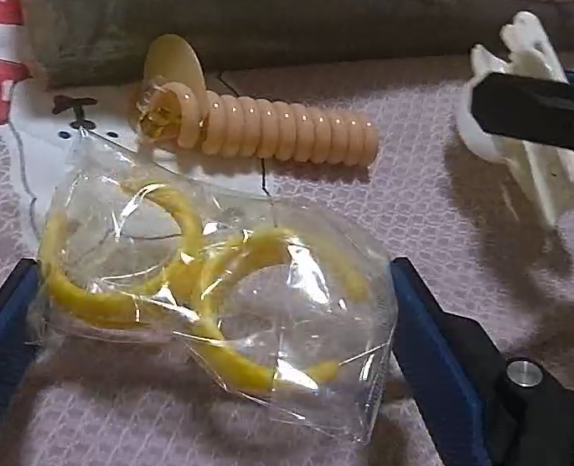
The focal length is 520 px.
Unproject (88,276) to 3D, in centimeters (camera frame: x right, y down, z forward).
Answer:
(-3.9, 1.0, 9.8)

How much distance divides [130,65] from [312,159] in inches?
2.54

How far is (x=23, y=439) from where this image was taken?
104 mm

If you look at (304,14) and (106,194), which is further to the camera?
(304,14)

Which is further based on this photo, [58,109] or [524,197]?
[524,197]

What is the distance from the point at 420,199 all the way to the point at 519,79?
5.1 cm

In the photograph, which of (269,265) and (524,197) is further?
(524,197)

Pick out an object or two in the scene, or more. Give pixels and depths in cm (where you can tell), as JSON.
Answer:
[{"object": "peach spiral hair tie", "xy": [279, 132]}, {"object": "clip", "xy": [560, 183], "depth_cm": 14.9}]

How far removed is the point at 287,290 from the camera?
0.108m

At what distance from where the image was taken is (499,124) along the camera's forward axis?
14.3 centimetres

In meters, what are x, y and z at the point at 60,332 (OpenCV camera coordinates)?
(-0.053, 0.026, 0.114)

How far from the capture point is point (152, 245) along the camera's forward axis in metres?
0.105

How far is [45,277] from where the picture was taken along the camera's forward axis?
98 millimetres

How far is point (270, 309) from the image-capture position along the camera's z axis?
0.345ft

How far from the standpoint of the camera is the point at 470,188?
0.581 ft

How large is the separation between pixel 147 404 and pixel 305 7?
4.87 inches

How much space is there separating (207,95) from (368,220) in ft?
0.203

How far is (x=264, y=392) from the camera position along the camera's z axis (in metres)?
0.099
